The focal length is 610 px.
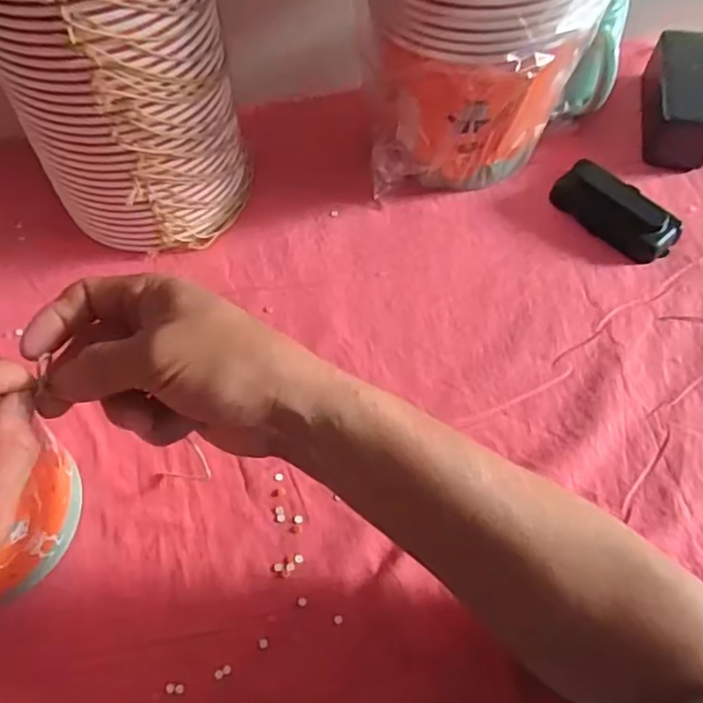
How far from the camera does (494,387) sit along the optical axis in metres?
0.462

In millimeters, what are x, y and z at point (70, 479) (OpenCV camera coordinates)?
(-184, 84, 387)

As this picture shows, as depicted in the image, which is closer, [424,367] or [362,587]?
[362,587]

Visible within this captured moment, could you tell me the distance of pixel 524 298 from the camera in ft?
1.647

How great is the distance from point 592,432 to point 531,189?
0.779 ft

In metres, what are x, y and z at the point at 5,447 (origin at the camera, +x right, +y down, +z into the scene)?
(-0.152, 0.042, 0.259)

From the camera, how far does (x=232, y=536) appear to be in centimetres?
40.2

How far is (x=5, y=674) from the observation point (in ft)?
1.153

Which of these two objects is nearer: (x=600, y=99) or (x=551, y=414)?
(x=551, y=414)

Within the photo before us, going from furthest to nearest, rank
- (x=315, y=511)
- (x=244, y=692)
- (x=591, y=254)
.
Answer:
(x=591, y=254), (x=315, y=511), (x=244, y=692)

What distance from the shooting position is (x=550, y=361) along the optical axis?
0.475 meters

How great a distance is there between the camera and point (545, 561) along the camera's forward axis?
0.954ft

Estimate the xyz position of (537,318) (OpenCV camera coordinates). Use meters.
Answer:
(0.146, -0.025, 0.491)

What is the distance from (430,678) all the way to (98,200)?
1.386 feet

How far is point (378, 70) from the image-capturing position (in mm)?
511

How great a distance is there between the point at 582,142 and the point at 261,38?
0.310 metres

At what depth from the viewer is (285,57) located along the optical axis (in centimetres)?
58.6

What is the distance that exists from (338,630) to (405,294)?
0.264 m

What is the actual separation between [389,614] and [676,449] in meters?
0.236

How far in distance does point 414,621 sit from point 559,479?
0.463 ft

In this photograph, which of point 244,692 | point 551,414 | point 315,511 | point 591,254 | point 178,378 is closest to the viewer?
point 178,378

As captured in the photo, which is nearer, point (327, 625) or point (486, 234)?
point (327, 625)

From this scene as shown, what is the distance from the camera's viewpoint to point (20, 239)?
530mm
